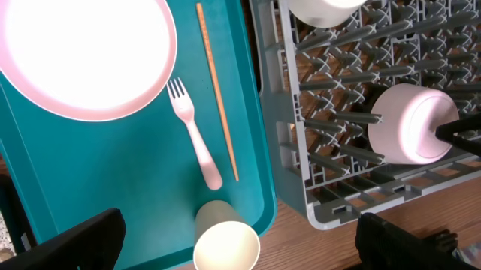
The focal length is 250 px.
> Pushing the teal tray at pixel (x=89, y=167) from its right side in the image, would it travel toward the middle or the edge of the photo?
the edge
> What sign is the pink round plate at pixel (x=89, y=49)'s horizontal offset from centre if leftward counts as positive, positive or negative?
positive
